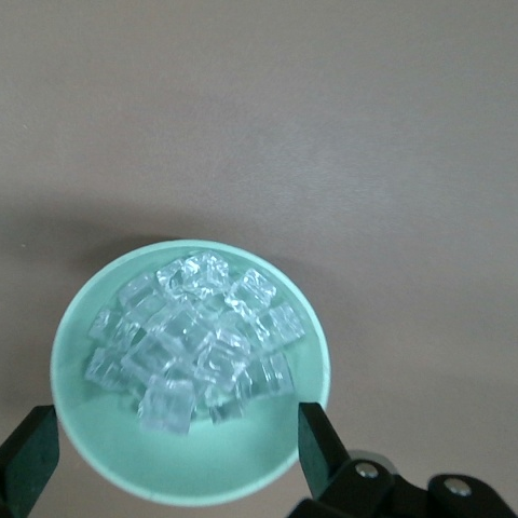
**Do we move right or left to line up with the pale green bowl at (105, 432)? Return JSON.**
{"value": "left"}

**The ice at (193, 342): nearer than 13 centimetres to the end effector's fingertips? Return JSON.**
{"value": true}

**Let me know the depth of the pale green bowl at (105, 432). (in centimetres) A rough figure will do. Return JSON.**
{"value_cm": 22}

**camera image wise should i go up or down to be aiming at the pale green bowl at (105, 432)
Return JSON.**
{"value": "down"}

